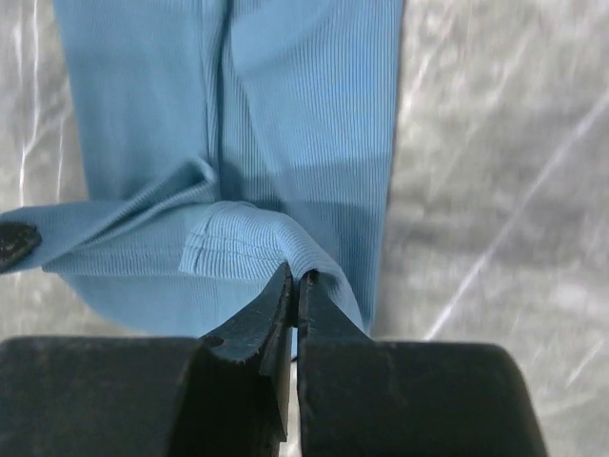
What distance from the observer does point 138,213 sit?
0.195 m

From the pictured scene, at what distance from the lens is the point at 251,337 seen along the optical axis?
7.8 cm

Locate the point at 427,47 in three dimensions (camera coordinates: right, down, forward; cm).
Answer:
(5.3, -8.2, 17.1)

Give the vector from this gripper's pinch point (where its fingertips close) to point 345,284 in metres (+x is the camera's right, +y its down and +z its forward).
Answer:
(0.020, 0.006, 0.009)

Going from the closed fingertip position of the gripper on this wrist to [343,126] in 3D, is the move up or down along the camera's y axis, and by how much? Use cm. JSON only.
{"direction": "up", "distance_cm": 6.8}

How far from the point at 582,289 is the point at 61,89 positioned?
1.035 feet

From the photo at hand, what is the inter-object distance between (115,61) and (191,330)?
0.533 ft

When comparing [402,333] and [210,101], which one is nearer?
[210,101]

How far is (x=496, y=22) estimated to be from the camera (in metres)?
0.161

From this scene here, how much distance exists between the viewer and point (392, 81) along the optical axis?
0.580 feet

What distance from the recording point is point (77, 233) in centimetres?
18.8

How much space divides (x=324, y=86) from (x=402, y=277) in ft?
0.364

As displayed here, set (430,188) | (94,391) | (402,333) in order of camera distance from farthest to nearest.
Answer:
1. (402,333)
2. (430,188)
3. (94,391)

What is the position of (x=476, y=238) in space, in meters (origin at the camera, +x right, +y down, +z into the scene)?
(0.085, 0.006, 0.194)

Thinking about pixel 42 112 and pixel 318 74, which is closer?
pixel 318 74

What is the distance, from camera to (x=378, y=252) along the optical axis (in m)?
0.204

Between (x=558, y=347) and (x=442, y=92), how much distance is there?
0.150 meters

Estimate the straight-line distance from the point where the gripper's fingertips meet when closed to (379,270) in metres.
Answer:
0.075

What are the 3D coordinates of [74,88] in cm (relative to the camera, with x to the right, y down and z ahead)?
(-14.0, -8.2, 21.8)

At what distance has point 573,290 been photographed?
0.624 ft

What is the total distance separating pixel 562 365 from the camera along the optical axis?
20.5 centimetres

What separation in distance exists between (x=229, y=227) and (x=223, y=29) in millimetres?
102

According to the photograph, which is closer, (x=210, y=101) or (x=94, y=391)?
(x=94, y=391)

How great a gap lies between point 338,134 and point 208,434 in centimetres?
16.4

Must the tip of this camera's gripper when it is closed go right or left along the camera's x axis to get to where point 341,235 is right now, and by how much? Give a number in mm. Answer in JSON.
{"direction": "right", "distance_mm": 21}

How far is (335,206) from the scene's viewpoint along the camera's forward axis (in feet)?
0.648

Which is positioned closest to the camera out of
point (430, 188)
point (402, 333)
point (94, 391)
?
point (94, 391)
